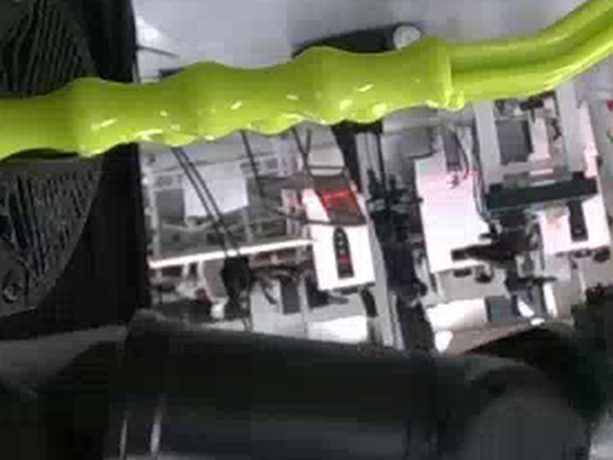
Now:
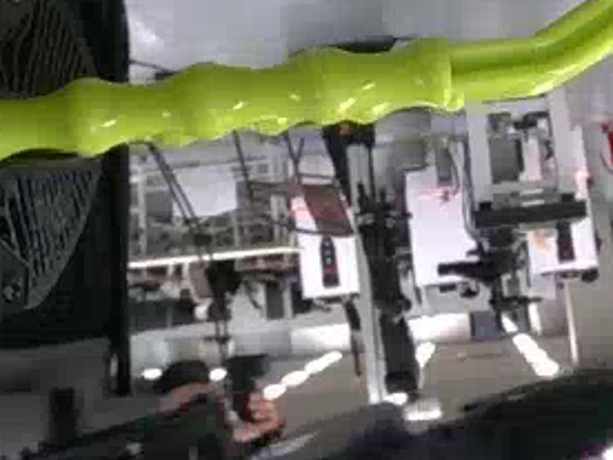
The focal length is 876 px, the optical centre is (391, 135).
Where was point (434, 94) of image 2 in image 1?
moved
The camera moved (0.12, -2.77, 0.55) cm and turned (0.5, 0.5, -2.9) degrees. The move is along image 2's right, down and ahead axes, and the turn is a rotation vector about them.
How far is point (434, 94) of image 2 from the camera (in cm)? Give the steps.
Same point in image 1: it moved, so can't triangulate
Estimated depth ≈ 17.4 cm
